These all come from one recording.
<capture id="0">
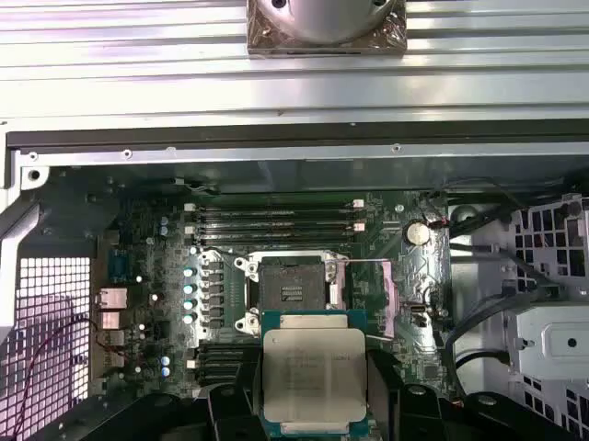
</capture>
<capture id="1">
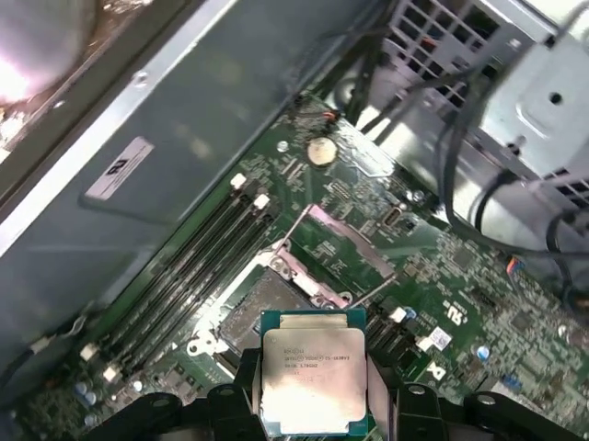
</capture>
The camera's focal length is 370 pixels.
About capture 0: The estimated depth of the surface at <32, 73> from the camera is thirty-six centimetres.
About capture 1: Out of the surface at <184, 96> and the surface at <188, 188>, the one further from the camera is the surface at <188, 188>.
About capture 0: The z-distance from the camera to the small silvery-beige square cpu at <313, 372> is fifteen centimetres.
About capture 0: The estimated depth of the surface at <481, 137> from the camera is nineteen centimetres.
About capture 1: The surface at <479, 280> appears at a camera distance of twenty-five centimetres.
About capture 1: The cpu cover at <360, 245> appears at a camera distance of twenty-five centimetres.
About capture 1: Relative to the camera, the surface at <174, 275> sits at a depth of twenty-five centimetres.
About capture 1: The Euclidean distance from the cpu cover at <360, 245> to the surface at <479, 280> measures nine centimetres.
